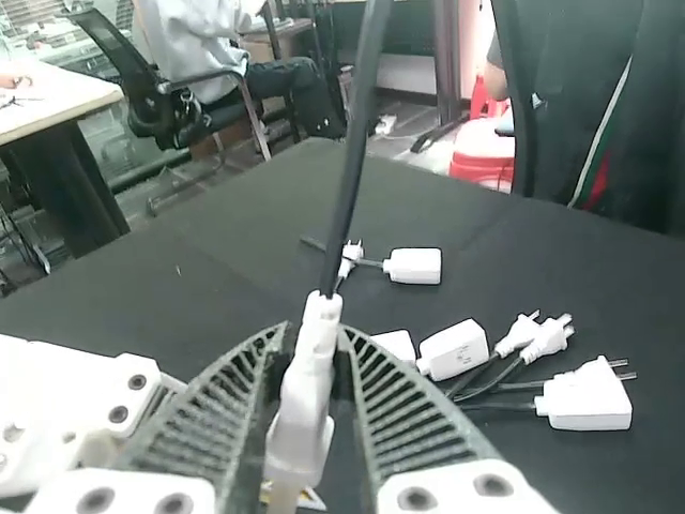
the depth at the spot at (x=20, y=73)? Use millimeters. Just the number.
1500
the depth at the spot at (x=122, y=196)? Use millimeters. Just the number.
2013
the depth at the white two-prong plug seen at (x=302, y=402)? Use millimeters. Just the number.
115
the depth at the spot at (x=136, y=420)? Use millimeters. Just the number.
137
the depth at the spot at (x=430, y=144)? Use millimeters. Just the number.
1924
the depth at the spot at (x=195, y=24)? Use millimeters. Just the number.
1375
